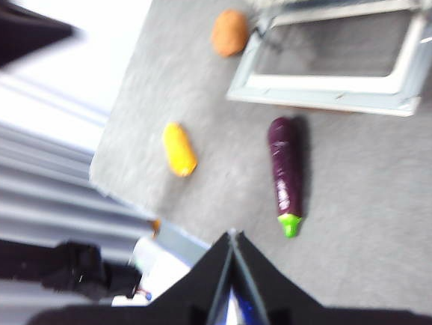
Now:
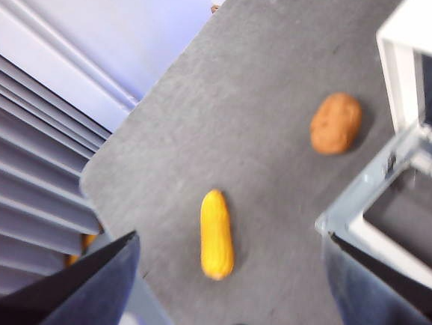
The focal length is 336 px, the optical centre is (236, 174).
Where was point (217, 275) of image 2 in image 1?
[184, 170]
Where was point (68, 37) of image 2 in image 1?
[59, 97]
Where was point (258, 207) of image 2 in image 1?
[203, 118]
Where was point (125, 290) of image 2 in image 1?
on the gripper
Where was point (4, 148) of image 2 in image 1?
[41, 206]
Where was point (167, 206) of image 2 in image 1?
[148, 155]
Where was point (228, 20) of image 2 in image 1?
[155, 16]
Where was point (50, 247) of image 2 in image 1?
hidden
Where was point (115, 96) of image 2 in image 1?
hidden
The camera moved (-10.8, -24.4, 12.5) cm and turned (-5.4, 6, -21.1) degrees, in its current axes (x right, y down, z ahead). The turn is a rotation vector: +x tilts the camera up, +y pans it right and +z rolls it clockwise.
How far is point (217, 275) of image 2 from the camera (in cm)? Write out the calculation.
Match in image 1: (184, 170)
Lens distortion: small
With the camera's turn undone = (184, 170) rotated by (5.4, -6, 21.1) degrees = (158, 113)
Disparity in y = 113 - 275 = -162 px
Pixels from centre = 113 - 174 = -61 px
Depth = (focal length × move down - pixels from centre × move ahead) / disparity = (336 × (-24.4) - (-61) × 12.5) / (-162) = (-8198.4 - (-762.5)) / (-162) = -7435.9 / (-162) = 45.9 cm
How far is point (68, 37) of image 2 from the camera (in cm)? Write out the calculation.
Match in image 1: (59, 97)
Lens distortion: small
With the camera's turn undone = (59, 97) rotated by (5.4, -6, 21.1) degrees = (55, -14)
Disparity in y = -14 - 37 = -51 px
Pixels from centre = -14 - 174 = -188 px
Depth = (focal length × move down - pixels from centre × move ahead) / disparity = (336 × (-24.4) - (-188) × 12.5) / (-51) = (-8198.4 - (-2350)) / (-51) = -5848.4 / (-51) = 114.7 cm
